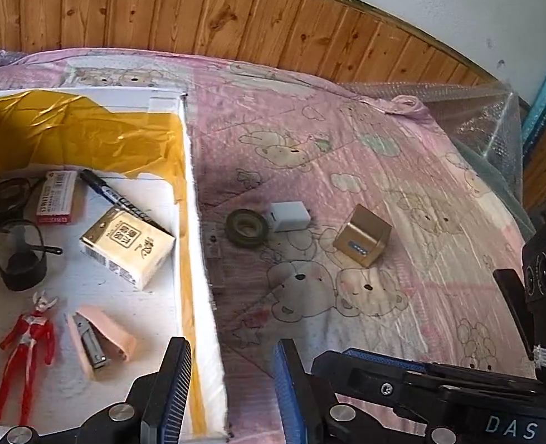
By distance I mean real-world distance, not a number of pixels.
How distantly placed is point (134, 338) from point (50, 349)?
0.07 meters

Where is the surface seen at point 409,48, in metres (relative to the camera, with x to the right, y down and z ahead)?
(0.339, -0.424, 0.707)

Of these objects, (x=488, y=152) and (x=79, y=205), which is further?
(x=488, y=152)

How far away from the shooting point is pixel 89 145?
329 mm

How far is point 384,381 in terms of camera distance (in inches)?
5.19

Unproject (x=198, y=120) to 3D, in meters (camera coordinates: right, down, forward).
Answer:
(-0.111, -0.159, 0.503)

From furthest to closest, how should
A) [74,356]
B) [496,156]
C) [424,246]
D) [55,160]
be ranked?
[496,156] > [424,246] > [55,160] > [74,356]

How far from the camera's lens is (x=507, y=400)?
0.276ft

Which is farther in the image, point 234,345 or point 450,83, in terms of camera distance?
point 450,83

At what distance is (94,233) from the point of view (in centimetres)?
28.6

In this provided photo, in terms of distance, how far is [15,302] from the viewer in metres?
0.23

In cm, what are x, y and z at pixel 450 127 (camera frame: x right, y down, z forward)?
(53.2, -29.0, 89.8)

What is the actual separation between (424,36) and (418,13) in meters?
0.06

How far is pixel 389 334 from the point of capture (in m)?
0.35

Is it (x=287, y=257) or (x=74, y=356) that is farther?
(x=287, y=257)

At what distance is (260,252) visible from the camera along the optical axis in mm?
369

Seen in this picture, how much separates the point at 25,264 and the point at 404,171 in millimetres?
613

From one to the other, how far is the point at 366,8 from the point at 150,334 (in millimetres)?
736

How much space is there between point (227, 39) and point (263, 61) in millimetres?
95

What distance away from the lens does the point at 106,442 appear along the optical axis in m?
0.06

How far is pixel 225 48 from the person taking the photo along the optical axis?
643 millimetres

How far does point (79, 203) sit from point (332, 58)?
62.2 centimetres

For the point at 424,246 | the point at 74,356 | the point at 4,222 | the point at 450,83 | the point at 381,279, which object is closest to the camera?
the point at 74,356
